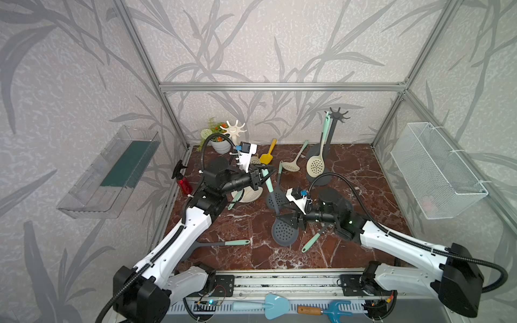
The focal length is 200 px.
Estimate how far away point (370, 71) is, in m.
0.926
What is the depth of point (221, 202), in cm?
55.0
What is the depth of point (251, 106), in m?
1.070
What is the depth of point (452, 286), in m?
0.398
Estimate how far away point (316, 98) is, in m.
1.037
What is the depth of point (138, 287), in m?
0.434
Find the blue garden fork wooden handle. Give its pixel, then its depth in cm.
(310, 310), 68.4 cm
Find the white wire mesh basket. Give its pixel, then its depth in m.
(448, 190), 0.618 m
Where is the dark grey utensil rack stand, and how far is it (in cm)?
(324, 178), 62.8 cm
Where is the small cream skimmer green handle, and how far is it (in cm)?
(293, 166), 110.9 cm
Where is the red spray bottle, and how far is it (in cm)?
(182, 180), 94.6 cm
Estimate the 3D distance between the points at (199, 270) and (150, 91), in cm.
81.3
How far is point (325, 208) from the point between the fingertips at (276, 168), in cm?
20.1
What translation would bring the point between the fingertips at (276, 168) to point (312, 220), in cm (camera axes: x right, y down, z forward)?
11.7, 16.7, -2.2
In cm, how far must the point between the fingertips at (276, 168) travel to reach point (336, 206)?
22.4
